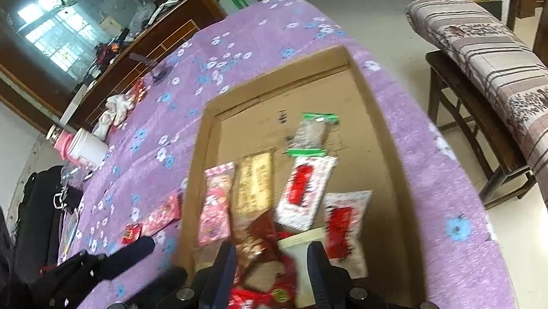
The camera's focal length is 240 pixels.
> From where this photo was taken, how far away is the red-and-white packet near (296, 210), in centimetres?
20.4 centimetres or so.
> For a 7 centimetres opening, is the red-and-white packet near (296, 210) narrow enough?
yes
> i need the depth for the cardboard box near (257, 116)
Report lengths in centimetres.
I'd estimate 30.2 centimetres.
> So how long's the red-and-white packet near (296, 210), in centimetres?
I'd say 6.8 centimetres.
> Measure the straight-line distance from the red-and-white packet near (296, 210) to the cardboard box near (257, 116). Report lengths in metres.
Straight line: 0.154 metres.
